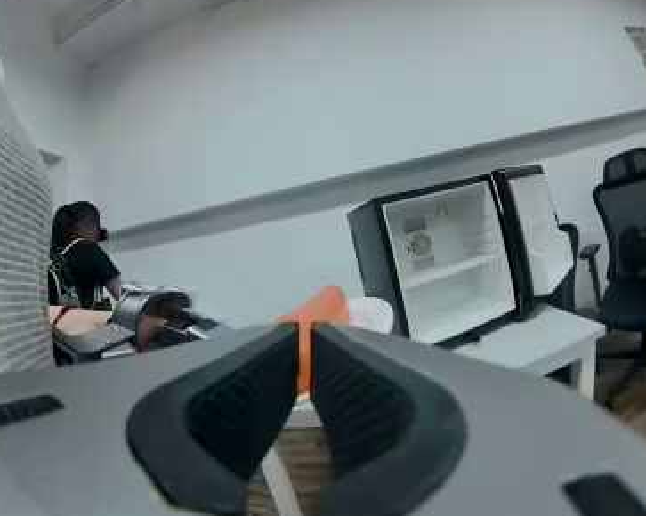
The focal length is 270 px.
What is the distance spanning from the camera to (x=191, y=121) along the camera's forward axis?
1.533 metres

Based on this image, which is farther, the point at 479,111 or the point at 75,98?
the point at 75,98

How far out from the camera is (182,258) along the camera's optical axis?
5.589ft

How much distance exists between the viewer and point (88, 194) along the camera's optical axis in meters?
1.704

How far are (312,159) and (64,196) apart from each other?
6.900ft

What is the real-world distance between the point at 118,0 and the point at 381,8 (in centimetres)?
198.2

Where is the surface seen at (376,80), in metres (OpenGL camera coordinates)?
(0.345, 1.040, -1.376)

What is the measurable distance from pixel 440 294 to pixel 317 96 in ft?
4.174

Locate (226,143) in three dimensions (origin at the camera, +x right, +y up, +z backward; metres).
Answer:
(-0.609, 0.713, -1.520)

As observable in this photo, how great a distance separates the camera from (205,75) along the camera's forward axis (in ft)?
4.869

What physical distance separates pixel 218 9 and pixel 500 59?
2098mm

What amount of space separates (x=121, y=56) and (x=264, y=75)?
1527 mm

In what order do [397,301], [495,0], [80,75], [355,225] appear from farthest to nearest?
[80,75] → [495,0] → [355,225] → [397,301]

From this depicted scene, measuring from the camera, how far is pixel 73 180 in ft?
5.486

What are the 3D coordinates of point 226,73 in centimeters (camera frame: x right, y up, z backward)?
(-64.6, 123.1, -146.5)

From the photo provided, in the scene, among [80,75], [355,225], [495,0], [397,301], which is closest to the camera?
[397,301]

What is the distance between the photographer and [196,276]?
1.702 meters

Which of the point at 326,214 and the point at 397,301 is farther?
the point at 326,214

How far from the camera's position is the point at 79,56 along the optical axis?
1.421 meters

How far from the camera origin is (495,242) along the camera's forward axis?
808 millimetres

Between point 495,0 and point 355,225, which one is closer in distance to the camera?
point 355,225

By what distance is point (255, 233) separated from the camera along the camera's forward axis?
5.289ft

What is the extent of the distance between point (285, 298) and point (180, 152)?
1.196 meters
